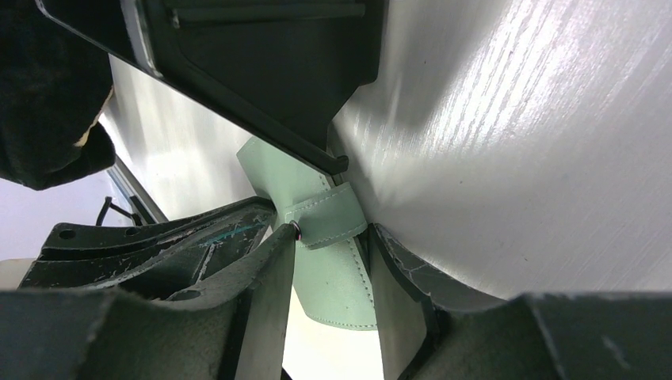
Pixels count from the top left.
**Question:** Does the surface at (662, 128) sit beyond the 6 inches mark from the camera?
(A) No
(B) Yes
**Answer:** A

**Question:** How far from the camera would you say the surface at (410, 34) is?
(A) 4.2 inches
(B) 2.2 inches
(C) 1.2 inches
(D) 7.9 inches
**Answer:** A

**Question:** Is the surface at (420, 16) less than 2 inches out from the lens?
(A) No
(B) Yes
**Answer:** A

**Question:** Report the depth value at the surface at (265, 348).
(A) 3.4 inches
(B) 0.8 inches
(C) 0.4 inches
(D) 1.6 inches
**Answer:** A

